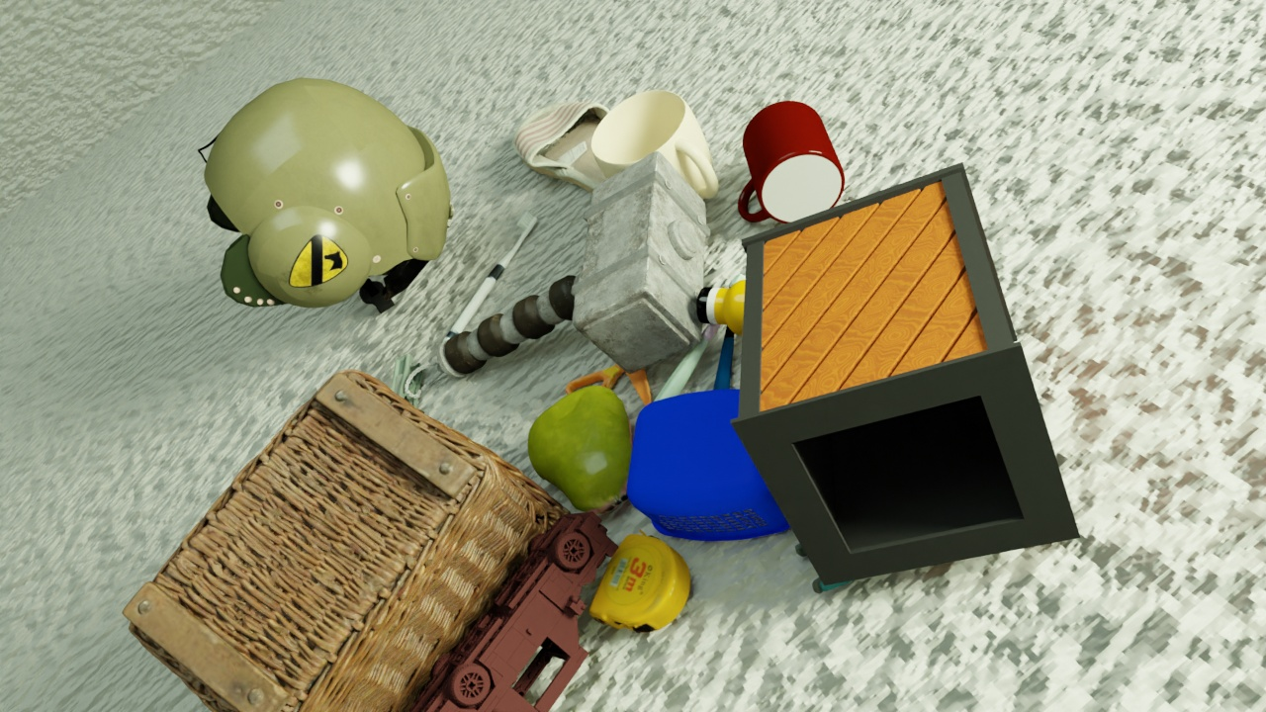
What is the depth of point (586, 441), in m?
0.671
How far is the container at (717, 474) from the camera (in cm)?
61.7
